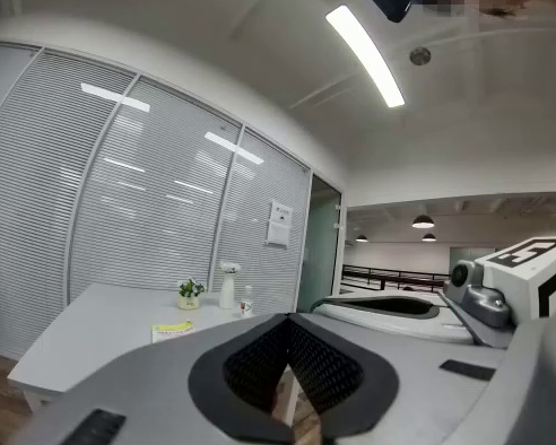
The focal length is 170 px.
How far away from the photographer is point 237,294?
1.57 meters

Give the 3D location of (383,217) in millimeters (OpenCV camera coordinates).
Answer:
(3015, -159, 4376)

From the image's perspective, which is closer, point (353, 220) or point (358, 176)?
point (358, 176)

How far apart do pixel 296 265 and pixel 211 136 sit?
5.749 ft

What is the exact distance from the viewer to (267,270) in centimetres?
182.0

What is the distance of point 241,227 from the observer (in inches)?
65.30

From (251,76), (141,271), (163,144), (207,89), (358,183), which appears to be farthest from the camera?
(358,183)

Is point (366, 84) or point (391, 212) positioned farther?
point (391, 212)

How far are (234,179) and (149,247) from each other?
0.97 metres

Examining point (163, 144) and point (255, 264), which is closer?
point (163, 144)

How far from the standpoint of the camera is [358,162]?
297.6cm

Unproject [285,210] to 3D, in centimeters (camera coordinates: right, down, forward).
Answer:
(8.7, -14.2, 202.4)

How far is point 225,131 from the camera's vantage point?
1.61m

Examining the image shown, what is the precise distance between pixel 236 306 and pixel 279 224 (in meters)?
1.07

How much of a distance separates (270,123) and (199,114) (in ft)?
2.90

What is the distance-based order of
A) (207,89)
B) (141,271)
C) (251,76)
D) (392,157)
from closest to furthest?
(141,271) → (207,89) → (251,76) → (392,157)

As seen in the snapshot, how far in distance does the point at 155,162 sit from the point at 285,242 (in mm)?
1529

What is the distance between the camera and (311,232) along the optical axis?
117.89 inches

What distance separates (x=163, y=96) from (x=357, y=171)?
10.159ft

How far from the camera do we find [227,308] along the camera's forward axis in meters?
1.02

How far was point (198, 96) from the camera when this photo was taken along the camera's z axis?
4.479ft

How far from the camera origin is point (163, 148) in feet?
4.00

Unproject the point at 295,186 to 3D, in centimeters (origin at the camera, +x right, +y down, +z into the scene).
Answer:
(22.8, -47.0, 220.7)
